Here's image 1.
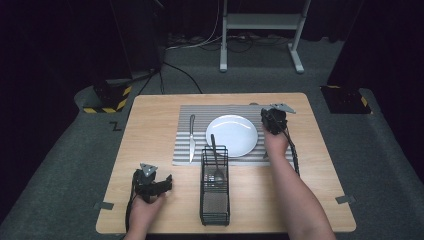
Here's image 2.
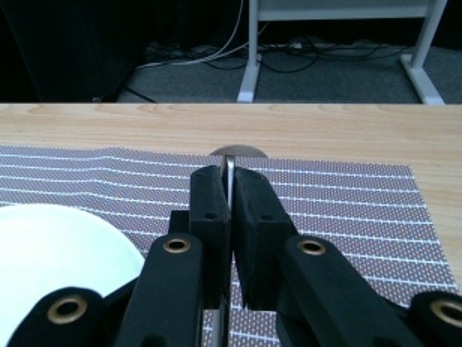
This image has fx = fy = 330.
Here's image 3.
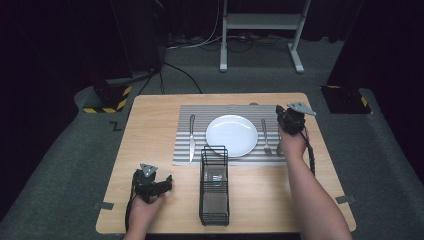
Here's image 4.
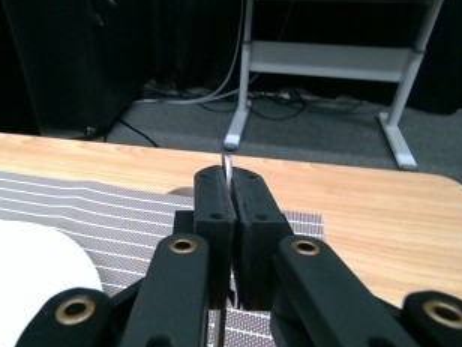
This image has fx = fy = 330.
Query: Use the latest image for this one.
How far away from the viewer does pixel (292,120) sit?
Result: about 173.2 centimetres
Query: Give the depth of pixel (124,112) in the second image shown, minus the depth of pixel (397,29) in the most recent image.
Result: -130.2 centimetres
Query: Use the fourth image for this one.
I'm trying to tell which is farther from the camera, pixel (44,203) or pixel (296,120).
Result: pixel (296,120)
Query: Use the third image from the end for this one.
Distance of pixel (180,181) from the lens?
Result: about 23.2 centimetres
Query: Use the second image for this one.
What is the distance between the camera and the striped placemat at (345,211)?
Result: about 20.9 centimetres
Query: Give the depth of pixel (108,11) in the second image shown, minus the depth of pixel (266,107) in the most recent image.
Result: -48.9 centimetres
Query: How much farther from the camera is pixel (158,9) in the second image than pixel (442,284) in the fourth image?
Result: 154.9 centimetres
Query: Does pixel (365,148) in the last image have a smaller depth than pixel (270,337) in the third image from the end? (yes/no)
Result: no
